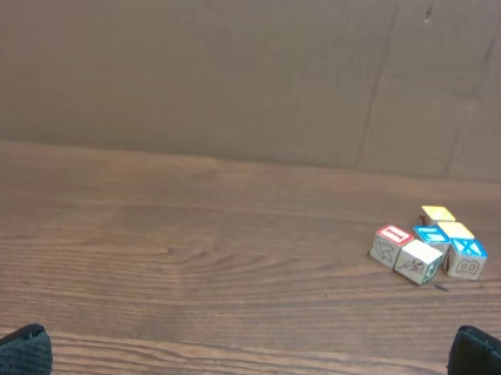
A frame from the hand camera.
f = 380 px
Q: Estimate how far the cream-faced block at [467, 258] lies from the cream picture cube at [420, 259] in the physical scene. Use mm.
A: 54 mm
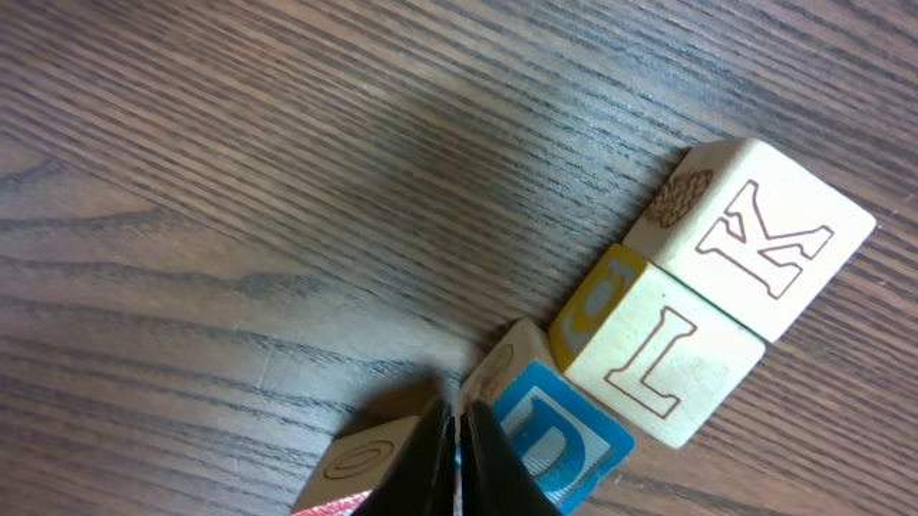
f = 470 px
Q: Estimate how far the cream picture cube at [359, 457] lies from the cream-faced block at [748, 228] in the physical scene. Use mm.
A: 105 mm
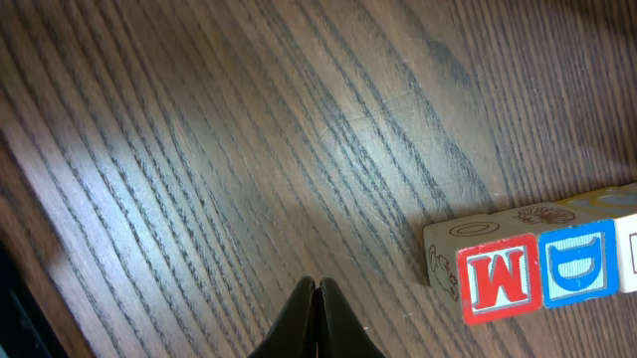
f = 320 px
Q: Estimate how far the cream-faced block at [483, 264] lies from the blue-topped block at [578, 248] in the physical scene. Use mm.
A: 36 mm
